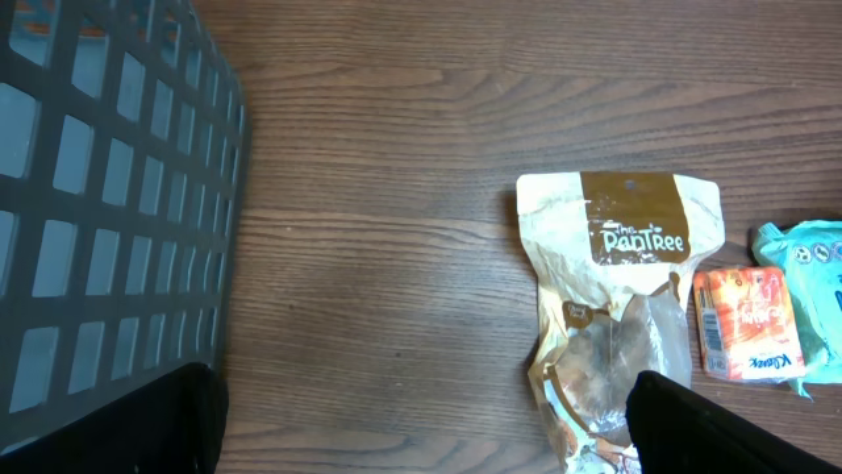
How far are the fingers' ends from the small teal packet at (803, 249) in cm? Digits only.
=> 33.6
